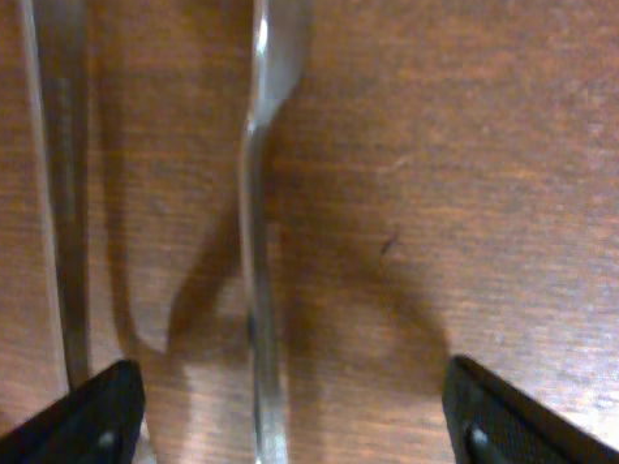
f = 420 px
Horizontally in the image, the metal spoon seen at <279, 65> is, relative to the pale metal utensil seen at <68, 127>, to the right.
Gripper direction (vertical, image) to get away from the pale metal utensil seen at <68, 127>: down.
